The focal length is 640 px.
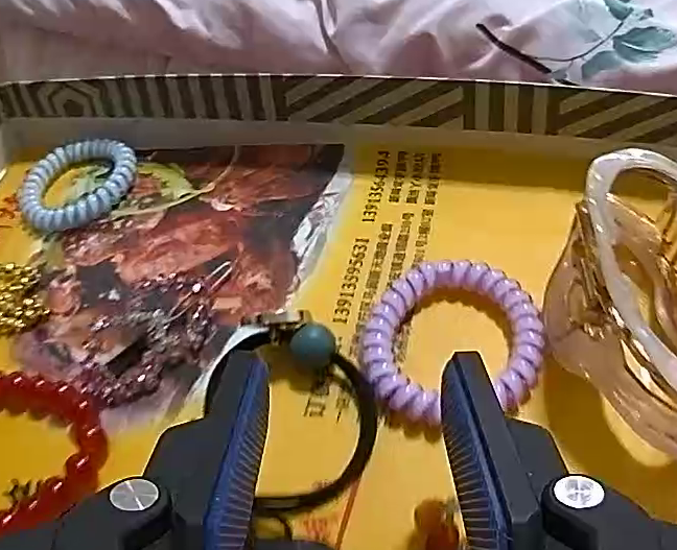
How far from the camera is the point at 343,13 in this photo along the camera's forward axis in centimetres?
45.3

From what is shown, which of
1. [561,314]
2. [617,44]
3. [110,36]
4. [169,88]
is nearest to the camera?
[561,314]

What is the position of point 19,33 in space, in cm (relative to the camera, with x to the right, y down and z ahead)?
(-33.4, -24.3, 57.5)

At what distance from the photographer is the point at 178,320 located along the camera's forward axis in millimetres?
201

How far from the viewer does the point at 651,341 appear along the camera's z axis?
134 mm

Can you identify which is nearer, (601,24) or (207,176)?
(207,176)

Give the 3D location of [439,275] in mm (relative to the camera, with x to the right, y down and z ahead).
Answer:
(30, 0, 190)

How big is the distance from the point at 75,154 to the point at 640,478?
0.250m

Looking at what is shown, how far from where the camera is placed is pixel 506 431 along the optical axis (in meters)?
0.093

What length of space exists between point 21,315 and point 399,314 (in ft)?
0.436

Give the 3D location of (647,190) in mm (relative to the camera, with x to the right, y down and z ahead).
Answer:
(110, -28, 209)

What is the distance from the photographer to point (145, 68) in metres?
0.553

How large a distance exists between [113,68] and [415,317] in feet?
1.610

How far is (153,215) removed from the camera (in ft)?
0.776

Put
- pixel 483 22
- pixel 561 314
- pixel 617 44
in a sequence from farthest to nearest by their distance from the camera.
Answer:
pixel 483 22
pixel 617 44
pixel 561 314

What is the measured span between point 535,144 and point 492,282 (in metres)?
0.066

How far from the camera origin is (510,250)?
0.203 m

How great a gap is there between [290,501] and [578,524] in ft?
0.328

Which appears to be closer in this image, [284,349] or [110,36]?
[284,349]

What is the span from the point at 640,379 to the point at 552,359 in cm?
3.3

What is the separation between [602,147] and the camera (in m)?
0.214

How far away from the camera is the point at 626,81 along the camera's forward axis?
14.96 inches

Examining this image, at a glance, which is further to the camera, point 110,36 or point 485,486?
point 110,36
